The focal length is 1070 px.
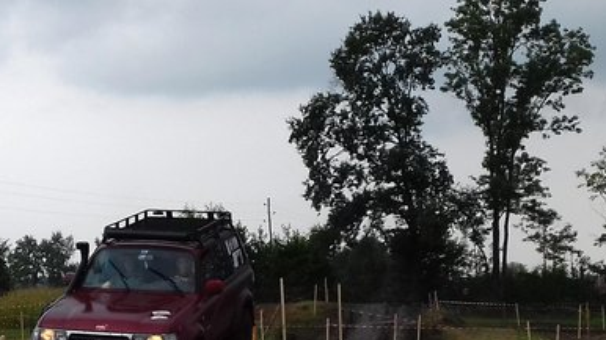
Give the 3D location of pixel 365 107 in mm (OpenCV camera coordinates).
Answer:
(3057, -3098, 53857)

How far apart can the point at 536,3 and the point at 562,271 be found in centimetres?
1389

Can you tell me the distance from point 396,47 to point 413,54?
93 cm

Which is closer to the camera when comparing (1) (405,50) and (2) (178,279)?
(2) (178,279)

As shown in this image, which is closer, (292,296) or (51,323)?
(51,323)

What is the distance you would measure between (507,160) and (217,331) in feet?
142

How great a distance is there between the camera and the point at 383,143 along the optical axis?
53457mm

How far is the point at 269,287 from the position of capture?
1934 inches

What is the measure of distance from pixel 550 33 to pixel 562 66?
1.83m

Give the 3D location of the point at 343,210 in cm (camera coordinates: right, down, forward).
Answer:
(193, 201, 5239)

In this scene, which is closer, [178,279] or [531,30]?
[178,279]

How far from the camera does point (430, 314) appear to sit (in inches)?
1587

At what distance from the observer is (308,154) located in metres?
53.1

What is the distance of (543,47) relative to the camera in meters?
55.4

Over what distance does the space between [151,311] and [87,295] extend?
1.20 meters

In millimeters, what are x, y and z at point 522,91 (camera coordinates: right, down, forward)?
(11026, -3924, 55180)

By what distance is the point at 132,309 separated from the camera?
1141 centimetres

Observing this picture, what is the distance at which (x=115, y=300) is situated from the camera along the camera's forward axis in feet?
38.9

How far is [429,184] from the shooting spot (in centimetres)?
5268

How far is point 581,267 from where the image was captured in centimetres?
5815

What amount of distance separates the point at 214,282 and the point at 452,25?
46.2 meters
